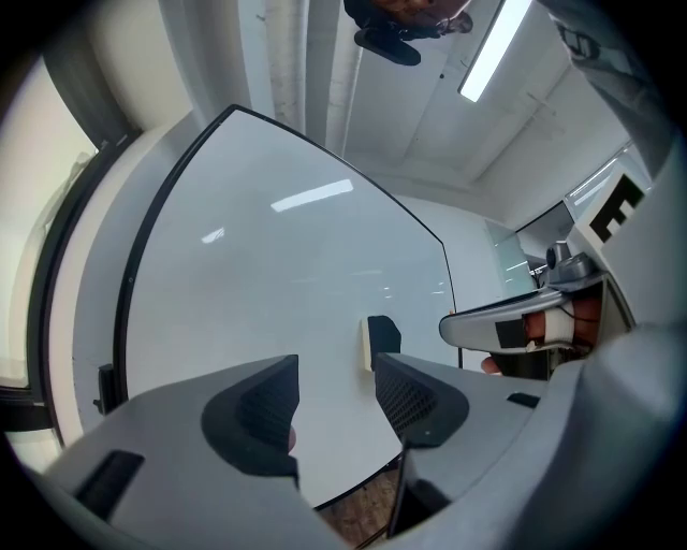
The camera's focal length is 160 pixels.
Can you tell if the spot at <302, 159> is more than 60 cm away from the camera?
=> no
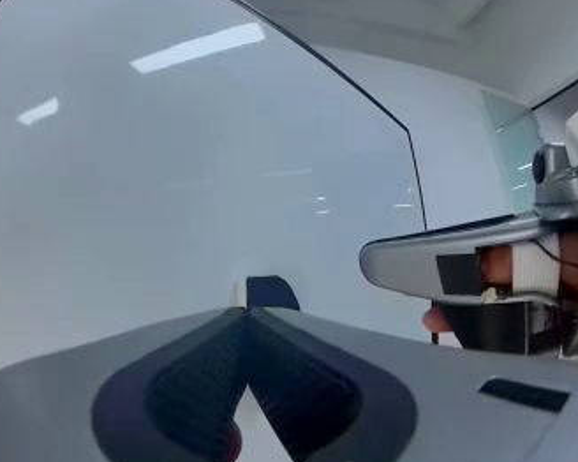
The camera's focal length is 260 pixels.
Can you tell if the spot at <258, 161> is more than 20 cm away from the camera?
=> yes
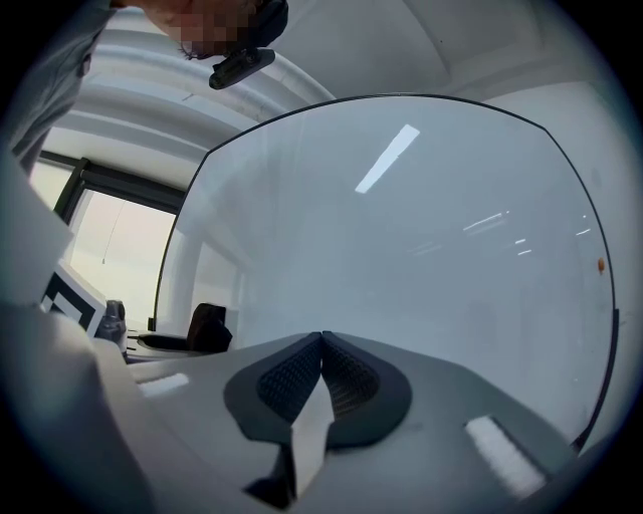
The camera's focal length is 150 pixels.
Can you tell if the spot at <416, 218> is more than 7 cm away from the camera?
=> yes
